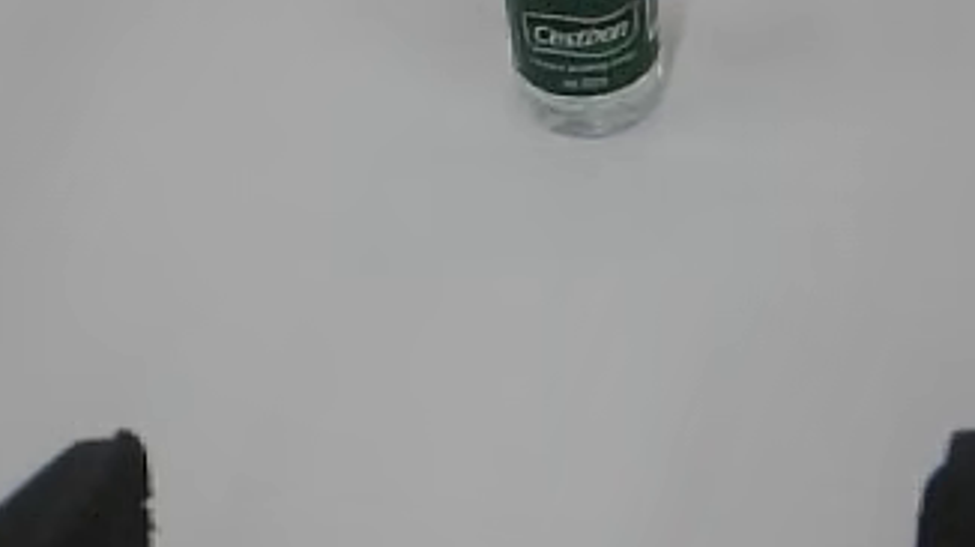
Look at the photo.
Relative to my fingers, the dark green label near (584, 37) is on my right.
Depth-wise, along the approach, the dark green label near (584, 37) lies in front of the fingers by 402 mm.
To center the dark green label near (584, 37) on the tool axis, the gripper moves 30 mm right and 100 mm down.
